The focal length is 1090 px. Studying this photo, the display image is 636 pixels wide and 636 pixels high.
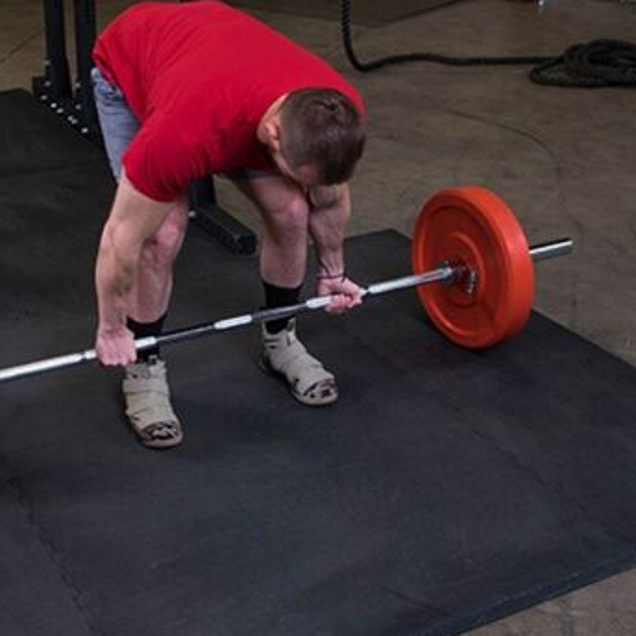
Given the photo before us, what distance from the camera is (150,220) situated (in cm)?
183

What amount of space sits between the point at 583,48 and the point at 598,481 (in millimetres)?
3324

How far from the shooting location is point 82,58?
393 centimetres

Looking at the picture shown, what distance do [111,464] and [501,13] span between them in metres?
4.75

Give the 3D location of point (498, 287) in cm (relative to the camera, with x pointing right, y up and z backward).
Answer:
(40, 7, -246)

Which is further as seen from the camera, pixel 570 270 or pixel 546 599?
pixel 570 270

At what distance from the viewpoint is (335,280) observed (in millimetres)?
2187

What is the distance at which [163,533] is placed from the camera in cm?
197

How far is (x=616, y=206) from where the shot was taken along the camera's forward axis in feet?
11.7

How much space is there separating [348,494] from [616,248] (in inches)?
60.1

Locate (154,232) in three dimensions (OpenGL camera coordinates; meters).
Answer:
(-0.30, 0.16, -1.97)

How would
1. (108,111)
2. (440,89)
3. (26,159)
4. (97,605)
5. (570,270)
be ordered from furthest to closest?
1. (440,89)
2. (26,159)
3. (570,270)
4. (108,111)
5. (97,605)

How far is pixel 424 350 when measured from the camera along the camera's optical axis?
2614 mm

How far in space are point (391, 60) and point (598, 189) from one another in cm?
174

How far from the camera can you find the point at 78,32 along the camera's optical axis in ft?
12.6

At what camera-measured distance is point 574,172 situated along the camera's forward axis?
387cm

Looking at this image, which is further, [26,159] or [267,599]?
[26,159]

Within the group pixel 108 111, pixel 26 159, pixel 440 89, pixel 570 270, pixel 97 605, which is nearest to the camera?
pixel 97 605

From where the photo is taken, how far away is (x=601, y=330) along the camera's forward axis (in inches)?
110

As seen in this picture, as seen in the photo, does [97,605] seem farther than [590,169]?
No

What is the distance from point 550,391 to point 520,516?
49cm

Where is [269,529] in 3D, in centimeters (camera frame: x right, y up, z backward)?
(-9, -39, -200)

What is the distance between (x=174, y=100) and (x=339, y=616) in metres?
0.89
